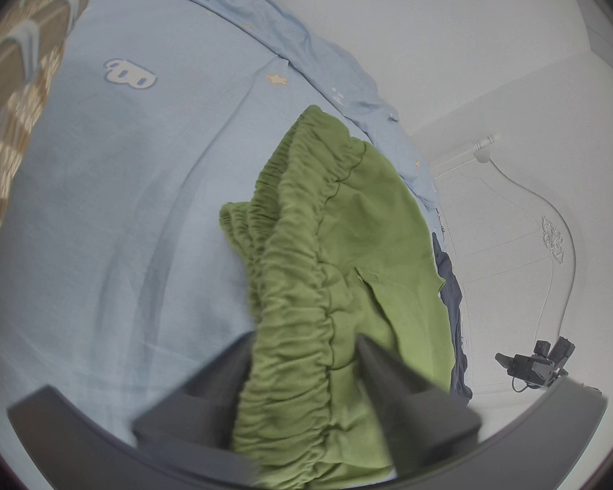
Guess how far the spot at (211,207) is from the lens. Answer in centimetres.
10.1 centimetres
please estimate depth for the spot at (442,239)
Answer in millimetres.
798 millimetres
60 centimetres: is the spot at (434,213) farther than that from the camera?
yes
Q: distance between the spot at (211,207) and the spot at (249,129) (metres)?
0.088 metres
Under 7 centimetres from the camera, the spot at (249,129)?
no
